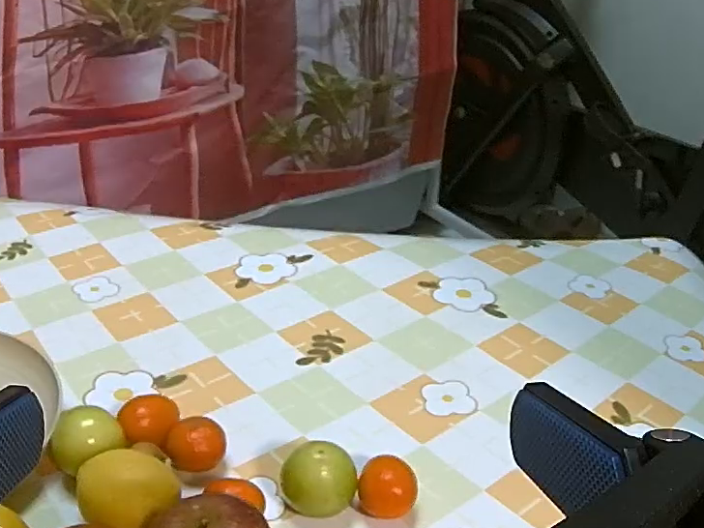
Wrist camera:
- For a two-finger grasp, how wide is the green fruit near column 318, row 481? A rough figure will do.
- 0.04m
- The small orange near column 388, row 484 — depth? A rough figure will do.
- 0.40m
